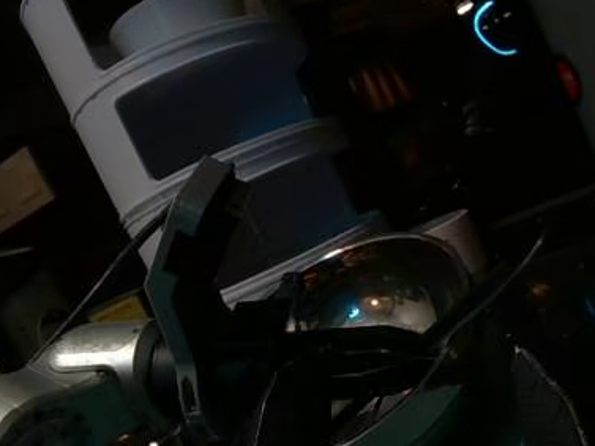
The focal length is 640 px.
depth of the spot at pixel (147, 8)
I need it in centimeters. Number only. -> 59.5
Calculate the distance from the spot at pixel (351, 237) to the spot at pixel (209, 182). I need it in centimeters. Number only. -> 30.1
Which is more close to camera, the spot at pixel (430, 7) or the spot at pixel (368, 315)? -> spot at pixel (368, 315)
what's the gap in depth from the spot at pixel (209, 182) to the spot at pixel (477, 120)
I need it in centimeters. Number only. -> 38.7
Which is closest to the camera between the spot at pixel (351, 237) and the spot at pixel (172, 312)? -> spot at pixel (172, 312)
